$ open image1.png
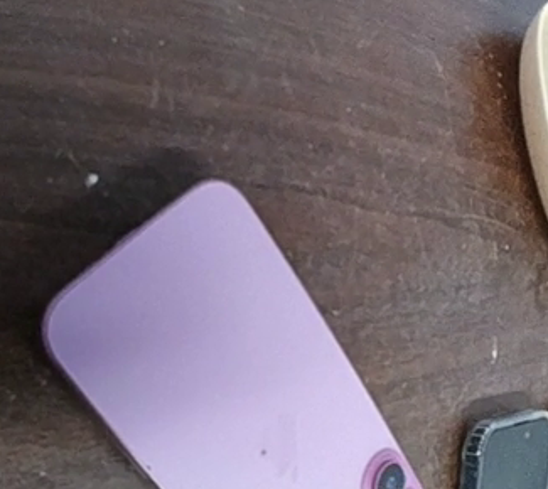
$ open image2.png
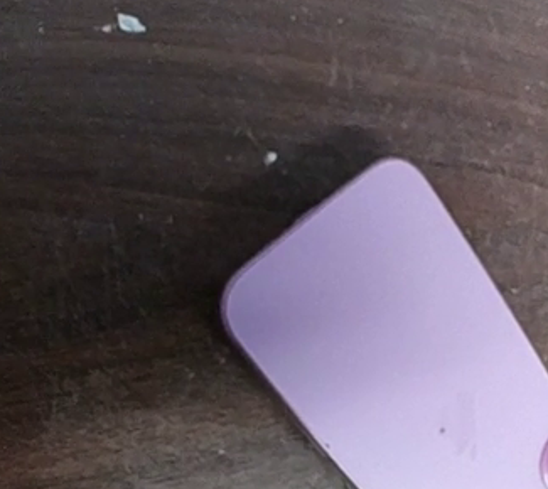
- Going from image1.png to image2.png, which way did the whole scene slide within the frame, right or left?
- Right
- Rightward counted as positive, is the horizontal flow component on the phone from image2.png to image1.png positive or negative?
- Negative
